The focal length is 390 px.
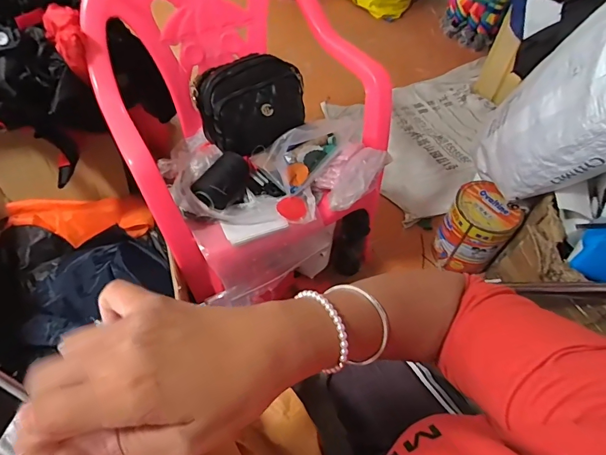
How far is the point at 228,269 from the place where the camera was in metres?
0.691

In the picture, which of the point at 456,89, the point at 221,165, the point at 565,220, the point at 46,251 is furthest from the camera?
the point at 456,89

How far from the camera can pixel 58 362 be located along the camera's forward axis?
7.51 inches

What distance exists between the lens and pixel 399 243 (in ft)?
3.532

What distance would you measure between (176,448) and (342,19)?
6.360 ft

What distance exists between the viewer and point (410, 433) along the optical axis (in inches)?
11.66

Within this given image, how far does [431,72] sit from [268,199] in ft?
3.548

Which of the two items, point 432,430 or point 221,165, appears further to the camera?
point 221,165

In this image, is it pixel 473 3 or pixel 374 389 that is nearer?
pixel 374 389

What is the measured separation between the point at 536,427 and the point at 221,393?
171 millimetres

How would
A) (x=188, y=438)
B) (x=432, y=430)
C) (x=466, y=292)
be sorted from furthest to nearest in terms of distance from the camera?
(x=466, y=292)
(x=432, y=430)
(x=188, y=438)

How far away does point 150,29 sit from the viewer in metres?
0.702

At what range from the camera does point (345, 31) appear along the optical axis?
5.975 feet

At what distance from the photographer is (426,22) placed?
1622 mm

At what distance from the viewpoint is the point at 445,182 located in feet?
3.757

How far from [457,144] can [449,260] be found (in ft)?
1.431

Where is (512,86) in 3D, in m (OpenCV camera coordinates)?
(0.647, -0.435, 1.218)

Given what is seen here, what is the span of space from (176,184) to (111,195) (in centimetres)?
42.8

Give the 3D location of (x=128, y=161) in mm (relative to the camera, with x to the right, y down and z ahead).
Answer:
(-260, -98, 587)

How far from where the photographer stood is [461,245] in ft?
3.015

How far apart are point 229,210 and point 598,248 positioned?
67.0 centimetres

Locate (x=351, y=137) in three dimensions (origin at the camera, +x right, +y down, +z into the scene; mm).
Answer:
(97, -180, 792)

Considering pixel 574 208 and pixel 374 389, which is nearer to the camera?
pixel 374 389
